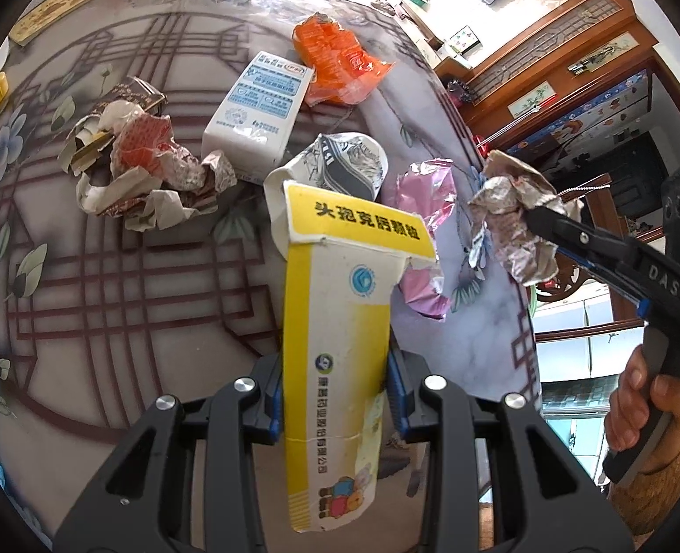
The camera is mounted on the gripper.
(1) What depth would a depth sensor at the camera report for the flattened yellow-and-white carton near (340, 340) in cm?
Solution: ~8.6 centimetres.
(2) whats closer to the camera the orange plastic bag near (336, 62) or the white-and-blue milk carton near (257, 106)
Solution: The white-and-blue milk carton.
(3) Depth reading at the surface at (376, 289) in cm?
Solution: ~9.4 centimetres.
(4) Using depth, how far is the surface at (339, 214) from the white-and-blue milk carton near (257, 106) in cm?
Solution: ~11.2 centimetres.
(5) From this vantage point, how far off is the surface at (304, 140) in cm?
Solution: ~20.2 centimetres.
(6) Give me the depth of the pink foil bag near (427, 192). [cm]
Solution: ~20.0 centimetres.
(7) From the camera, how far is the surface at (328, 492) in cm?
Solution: ~8.3 centimetres.
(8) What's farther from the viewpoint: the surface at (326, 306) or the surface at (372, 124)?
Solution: The surface at (372, 124).
